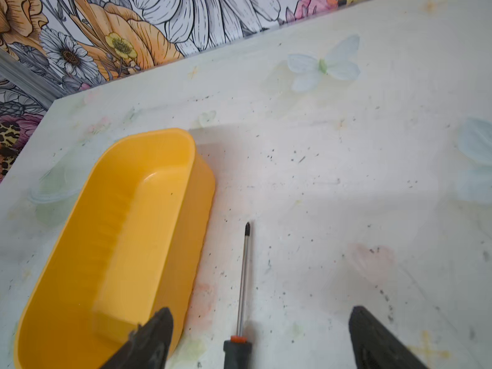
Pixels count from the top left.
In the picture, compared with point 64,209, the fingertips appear lower.
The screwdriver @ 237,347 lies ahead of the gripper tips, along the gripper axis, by 1.8 inches.
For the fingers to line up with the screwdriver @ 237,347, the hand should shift 0.8 inches left.
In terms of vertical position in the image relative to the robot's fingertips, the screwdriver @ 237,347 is further down.
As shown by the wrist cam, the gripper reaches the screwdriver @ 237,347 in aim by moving down.
